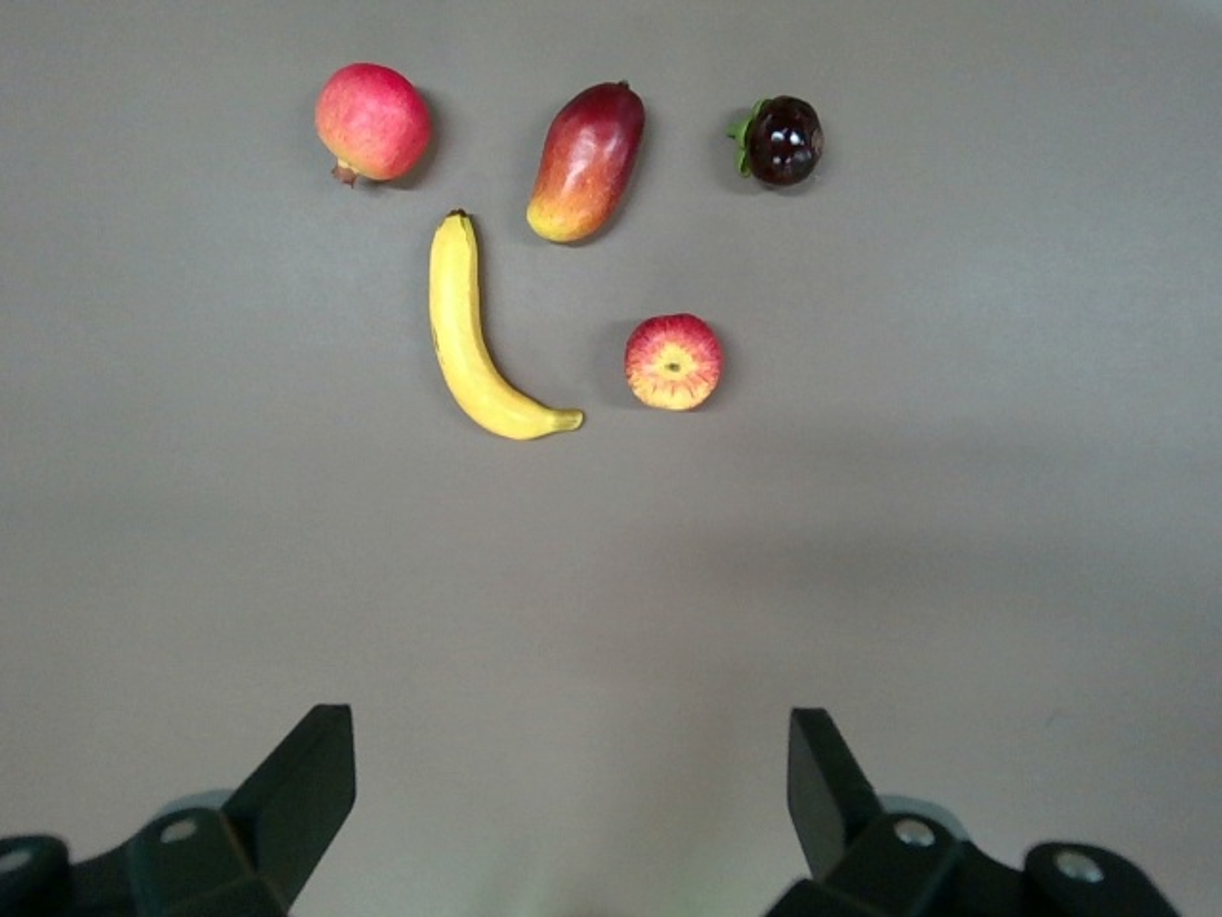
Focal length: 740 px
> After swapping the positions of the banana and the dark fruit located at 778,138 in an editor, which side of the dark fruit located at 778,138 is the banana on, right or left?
right
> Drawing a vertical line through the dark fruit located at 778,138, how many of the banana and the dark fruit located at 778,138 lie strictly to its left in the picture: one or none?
one
